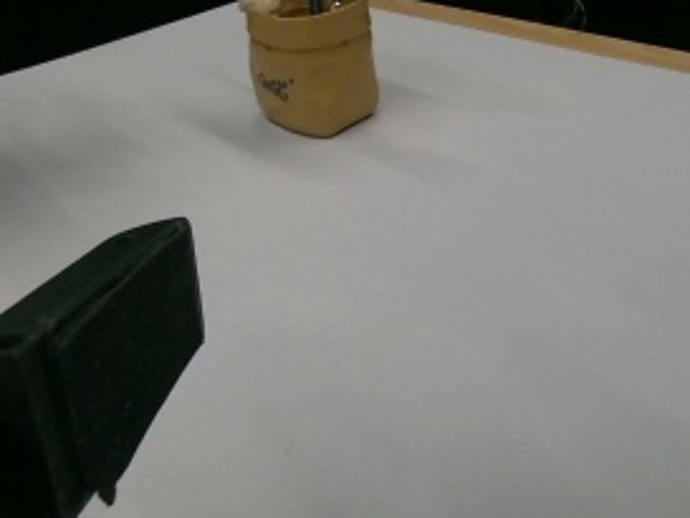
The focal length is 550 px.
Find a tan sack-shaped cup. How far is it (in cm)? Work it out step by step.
Position in the image: (312, 49)
Edges: (311, 15), (317, 136)
Apparent span = √((317 - 311)² + (136 - 15)²) = 121 px
Physical span ≈ 7.3 cm
Distance from the camera = focal length × physical span / apparent span = 550 × 7.3 / 121 = 33.2 cm
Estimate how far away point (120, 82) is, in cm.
44.2
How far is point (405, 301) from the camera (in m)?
0.229
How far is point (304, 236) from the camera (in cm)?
26.8
